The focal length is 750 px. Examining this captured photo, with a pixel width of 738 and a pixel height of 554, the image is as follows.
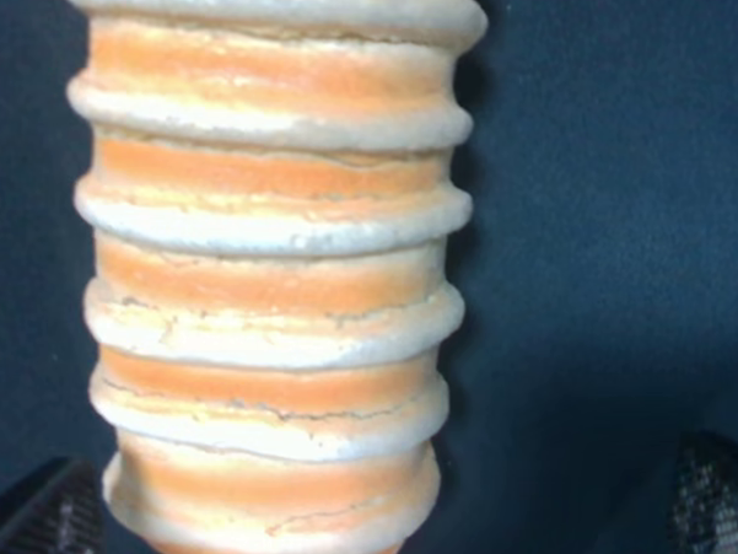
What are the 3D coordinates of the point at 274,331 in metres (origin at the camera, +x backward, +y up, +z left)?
(-0.115, -0.008, 0.015)

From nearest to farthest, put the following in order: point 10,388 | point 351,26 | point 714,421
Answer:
1. point 351,26
2. point 10,388
3. point 714,421

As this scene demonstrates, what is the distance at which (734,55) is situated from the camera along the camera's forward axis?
0.162 meters

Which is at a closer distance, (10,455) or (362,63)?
(362,63)

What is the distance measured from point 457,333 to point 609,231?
0.138 feet

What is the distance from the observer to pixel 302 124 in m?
0.105

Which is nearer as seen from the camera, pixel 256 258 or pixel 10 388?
pixel 256 258

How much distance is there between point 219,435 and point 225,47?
0.058 metres

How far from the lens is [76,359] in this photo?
6.38 inches

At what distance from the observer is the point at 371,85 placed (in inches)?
4.27

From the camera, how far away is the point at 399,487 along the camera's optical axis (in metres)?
0.132

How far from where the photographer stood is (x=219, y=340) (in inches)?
4.46

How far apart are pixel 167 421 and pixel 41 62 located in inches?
2.96

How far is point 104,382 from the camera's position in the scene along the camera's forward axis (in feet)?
0.411

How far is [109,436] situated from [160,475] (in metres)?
0.051

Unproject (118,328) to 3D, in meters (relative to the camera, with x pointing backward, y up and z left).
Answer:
(-0.117, -0.008, 0.039)

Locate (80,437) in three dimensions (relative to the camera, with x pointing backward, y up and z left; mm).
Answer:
(-167, -36, 64)

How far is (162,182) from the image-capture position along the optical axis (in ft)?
0.361

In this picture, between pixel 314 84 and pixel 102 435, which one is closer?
pixel 314 84

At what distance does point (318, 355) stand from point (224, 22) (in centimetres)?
4.9

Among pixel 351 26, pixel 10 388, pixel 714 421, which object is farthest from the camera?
pixel 714 421

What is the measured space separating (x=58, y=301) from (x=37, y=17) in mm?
56

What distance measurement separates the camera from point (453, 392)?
17.7 centimetres
